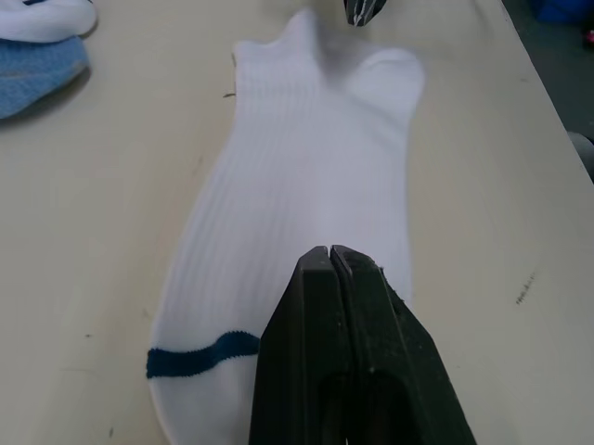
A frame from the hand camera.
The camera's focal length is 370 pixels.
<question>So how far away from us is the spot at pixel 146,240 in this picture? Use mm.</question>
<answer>roughly 143 mm</answer>
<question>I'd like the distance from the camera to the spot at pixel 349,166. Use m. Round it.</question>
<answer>roughly 0.16 m</answer>
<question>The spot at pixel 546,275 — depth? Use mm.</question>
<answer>roughly 135 mm</answer>
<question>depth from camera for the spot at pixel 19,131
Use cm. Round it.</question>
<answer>roughly 18 cm</answer>
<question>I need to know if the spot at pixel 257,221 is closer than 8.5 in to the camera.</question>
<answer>yes</answer>
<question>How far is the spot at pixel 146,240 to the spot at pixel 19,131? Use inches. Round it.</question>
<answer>roughly 4 in</answer>
